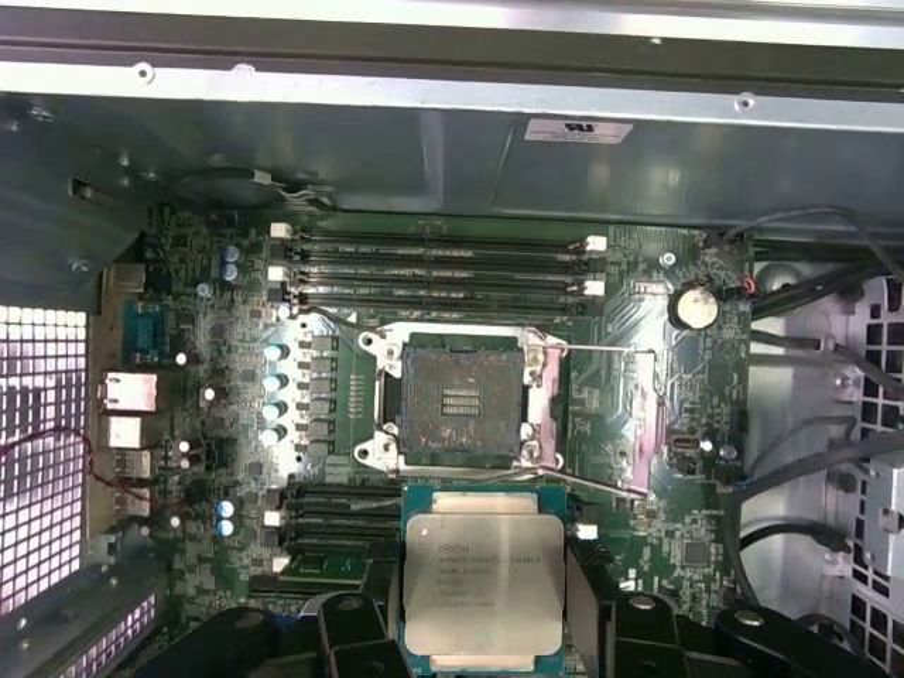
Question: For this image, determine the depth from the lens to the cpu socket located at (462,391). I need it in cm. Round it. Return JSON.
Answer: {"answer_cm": 28}

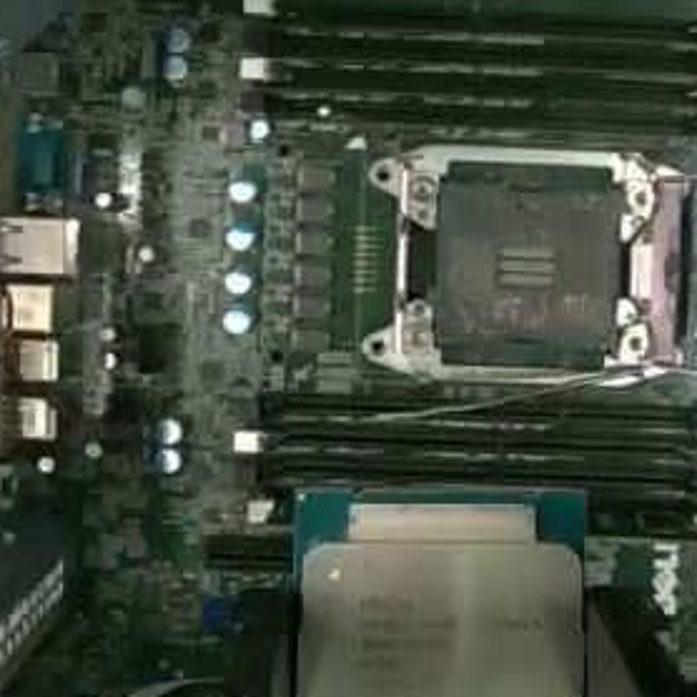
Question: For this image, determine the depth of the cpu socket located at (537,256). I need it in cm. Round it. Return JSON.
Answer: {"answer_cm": 32}

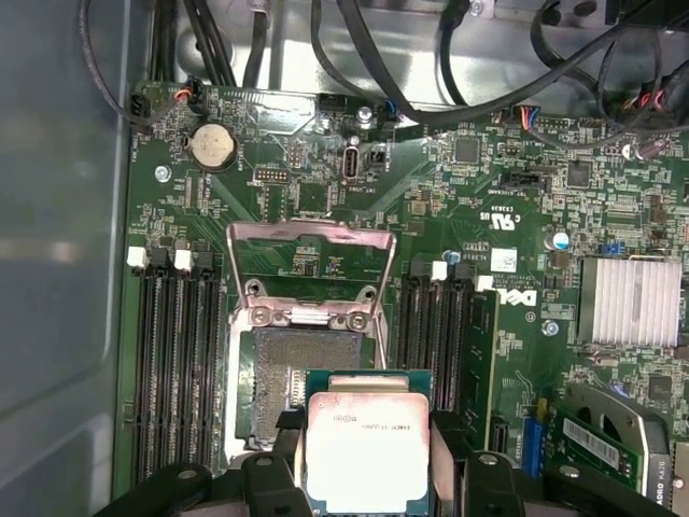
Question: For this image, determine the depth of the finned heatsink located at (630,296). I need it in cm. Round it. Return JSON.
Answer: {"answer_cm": 21}

